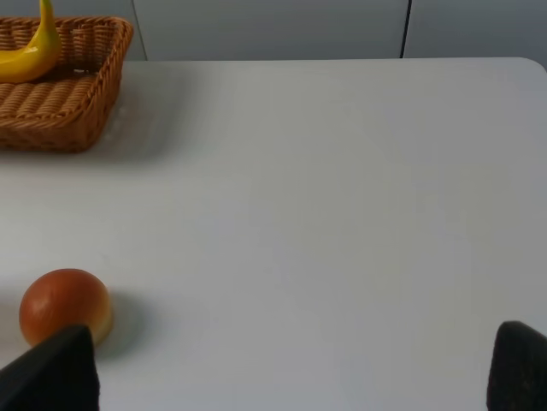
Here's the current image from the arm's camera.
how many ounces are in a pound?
there are 16 ounces in a pound.
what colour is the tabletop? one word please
white
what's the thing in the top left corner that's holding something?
a woven basket
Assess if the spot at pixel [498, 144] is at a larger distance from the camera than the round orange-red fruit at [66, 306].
Yep.
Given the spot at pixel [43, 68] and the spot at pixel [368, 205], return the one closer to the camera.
It's the spot at pixel [368, 205].
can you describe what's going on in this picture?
a mostly empty white table has a brown woven basket in the top left corner with a yellow banana in it. a round, shiny orange-brown object sits near the lower left. dark gripper fingers poke in at the bottom left and right edges.
